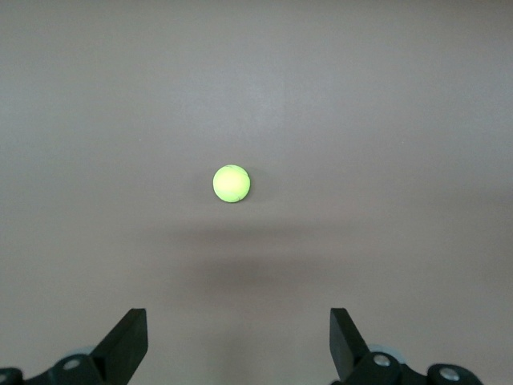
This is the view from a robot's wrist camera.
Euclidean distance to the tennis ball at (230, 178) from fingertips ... 39 centimetres
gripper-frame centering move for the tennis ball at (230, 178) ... left 4 centimetres; up 6 centimetres
